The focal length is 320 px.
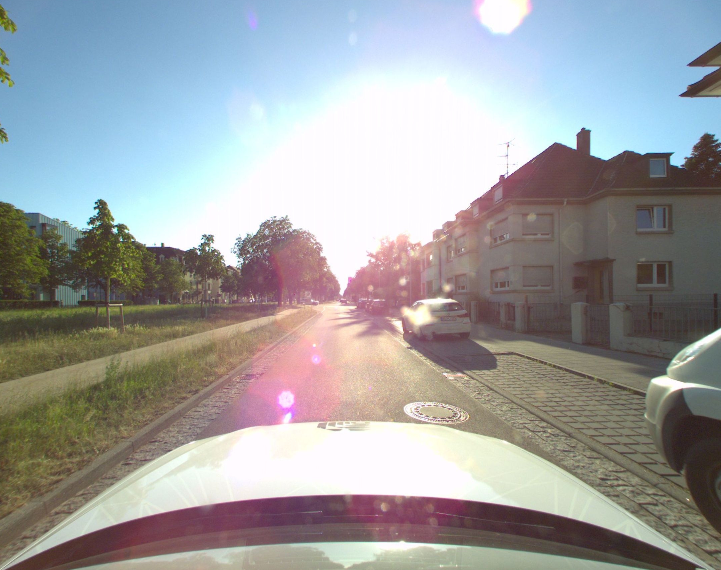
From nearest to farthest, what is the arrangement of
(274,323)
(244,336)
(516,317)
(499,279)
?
(244,336), (516,317), (274,323), (499,279)

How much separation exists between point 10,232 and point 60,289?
3232 cm

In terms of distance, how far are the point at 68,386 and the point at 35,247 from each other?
36.1 meters

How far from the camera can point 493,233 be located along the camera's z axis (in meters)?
22.7

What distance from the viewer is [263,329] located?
13.9m

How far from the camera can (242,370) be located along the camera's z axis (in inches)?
267

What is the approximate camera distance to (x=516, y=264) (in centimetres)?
1967

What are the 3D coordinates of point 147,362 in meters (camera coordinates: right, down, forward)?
(-4.10, 1.47, 5.88)

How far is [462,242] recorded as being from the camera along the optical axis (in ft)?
86.6

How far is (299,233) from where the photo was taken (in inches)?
1525

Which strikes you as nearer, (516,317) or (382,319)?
(516,317)

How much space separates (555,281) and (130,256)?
21.4 metres

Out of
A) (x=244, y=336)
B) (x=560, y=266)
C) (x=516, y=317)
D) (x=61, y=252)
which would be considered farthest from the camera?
(x=61, y=252)

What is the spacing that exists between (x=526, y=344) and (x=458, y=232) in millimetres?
17990

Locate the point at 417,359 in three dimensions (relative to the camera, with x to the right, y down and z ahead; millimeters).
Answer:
(1411, 1862, 8166)

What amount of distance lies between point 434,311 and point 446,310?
44 centimetres

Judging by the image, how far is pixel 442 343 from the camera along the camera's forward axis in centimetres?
1067

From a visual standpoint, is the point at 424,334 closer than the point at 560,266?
Yes

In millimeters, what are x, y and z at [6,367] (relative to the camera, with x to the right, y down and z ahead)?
(-6583, 1501, 5534)

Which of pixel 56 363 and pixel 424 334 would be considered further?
pixel 424 334

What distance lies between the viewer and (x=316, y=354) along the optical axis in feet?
28.1

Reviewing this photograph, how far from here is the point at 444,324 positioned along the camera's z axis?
36.6 feet

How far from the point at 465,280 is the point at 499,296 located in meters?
4.50
